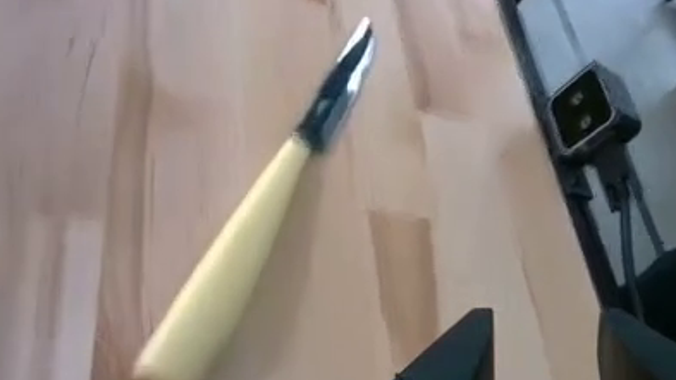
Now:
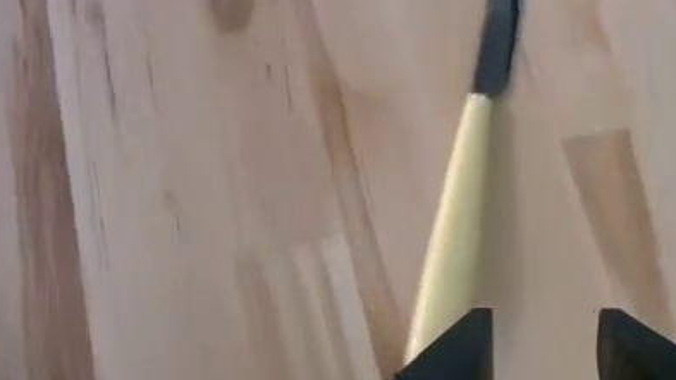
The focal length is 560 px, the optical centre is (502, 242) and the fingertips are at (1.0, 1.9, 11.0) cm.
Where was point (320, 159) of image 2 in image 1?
[104, 141]
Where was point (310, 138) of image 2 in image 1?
[98, 119]
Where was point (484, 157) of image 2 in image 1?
[287, 196]
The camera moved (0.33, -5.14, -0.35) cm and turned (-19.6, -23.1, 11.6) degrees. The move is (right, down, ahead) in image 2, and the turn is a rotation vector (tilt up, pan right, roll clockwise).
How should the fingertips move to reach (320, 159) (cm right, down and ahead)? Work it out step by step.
In image 1: (104, 141)
Lens distortion: small
Corrected for the turn = (104, 141) rotated by (19.6, 23.1, -11.6) degrees = (331, 19)
Shift in y = 19 - 159 = -140 px
Pixels from centre = 19 - 242 = -223 px
Depth = (focal length * move down - pixels from centre * move ahead) / shift = (560 * (-5.14) - (-223) * (-0.35)) / (-140) = (-2878.4 - 78.05) / (-140) = -2956.45 / (-140) = 21.1 cm
Right of the camera = (x - centre x) * depth / focal length = (320 - 502) * 21.1 / 560 = -6.9 cm
Down from the camera = (y - centre y) * depth / focal length = (159 - 242) * 21.1 / 560 = -3.1 cm
Offset = (right, down, depth) - fingertips = (-6.9, -3.1, 21.1) - (1.0, 1.9, 11.0) = (-7.9, -5.0, 10.1) cm
Would the fingertips close on that exact spot? no
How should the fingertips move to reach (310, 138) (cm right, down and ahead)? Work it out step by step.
In image 1: (98, 119)
Lens distortion: small
Corrected for the turn = (98, 119) rotated by (19.6, 23.1, -11.6) degrees = (320, 0)
Shift in y = 0 - 138 = -138 px
Pixels from centre = 0 - 242 = -242 px
Depth = (focal length * move down - pixels from centre * move ahead) / shift = (560 * (-5.14) - (-242) * (-0.35)) / (-138) = (-2878.4 - 84.7) / (-138) = -2963.1 / (-138) = 21.5 cm
Right of the camera = (x - centre x) * depth / focal length = (310 - 502) * 21.5 / 560 = -7.4 cm
Down from the camera = (y - centre y) * depth / focal length = (138 - 242) * 21.5 / 560 = -4.0 cm
Offset = (right, down, depth) - fingertips = (-7.4, -4.0, 21.5) - (1.0, 1.9, 11.0) = (-8.4, -5.9, 10.5) cm
Would the fingertips close on that exact spot? no
